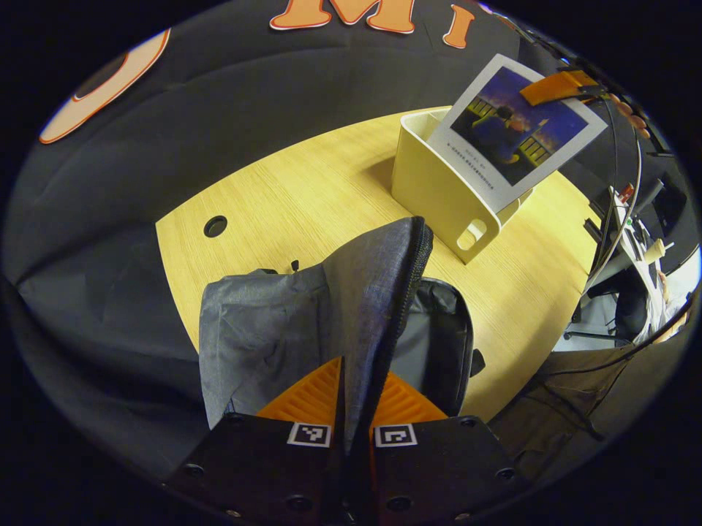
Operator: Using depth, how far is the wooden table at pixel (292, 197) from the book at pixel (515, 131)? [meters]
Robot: 0.431 m
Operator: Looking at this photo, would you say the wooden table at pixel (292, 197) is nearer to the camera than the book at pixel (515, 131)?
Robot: no
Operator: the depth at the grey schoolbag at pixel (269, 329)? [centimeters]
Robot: 30.6 cm
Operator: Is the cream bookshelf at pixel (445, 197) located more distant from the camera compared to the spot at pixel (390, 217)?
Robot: no
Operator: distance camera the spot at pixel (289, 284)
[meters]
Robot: 0.339 m
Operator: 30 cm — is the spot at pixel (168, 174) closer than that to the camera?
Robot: no
